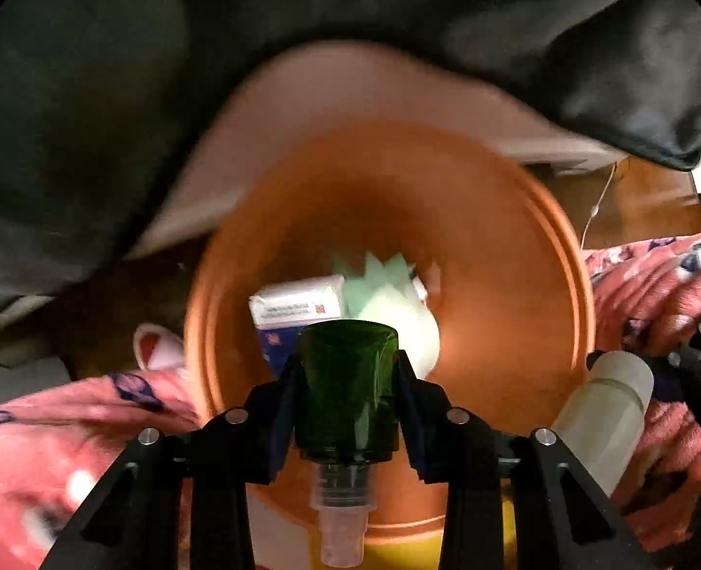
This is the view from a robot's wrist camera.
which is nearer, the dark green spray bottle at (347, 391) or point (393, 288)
The dark green spray bottle at (347, 391).
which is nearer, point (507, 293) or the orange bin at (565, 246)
The orange bin at (565, 246).
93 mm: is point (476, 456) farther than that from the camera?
No.
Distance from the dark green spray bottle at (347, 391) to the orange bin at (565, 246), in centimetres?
15 cm.
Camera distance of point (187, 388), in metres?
0.22 m.
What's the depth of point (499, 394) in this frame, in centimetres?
21 cm.
